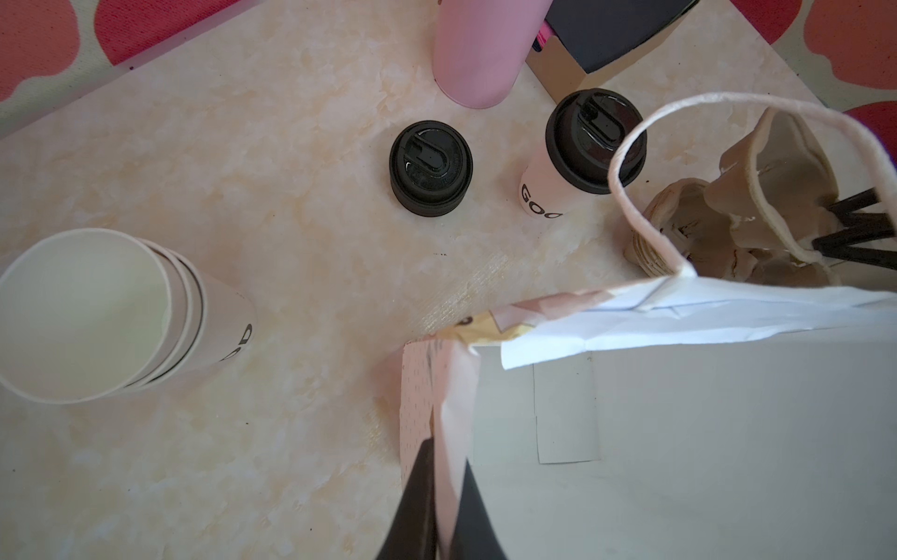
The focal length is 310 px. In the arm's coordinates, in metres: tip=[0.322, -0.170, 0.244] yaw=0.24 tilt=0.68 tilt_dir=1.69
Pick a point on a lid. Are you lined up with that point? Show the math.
Lid: pixel (431, 160)
Spot straight below the gripper: (415, 378)
Offset right in the picture ≈ 0.014 m
Offset up in the picture ≈ 0.203 m
Picture right, in the arm's axes = (cos(yaw), sin(yaw)) = (cos(0.24), sin(0.24)) = (0.971, 0.238)
Picture up, in the arm's axes = (-sin(yaw), cos(yaw)) = (-0.238, 0.971)
Move = offset right × picture right + offset up × picture up = 0.014 × (0.971, 0.238) + 0.203 × (-0.238, 0.971) = (-0.035, 0.200) m
New position = tip + move = (0.322, -0.170) + (-0.035, 0.200) = (0.287, 0.030) m
Length of the move = √((-0.035)² + 0.200²) = 0.203 m
Lined up (within 0.02 m)? 0.203 ≥ 0.02, so no
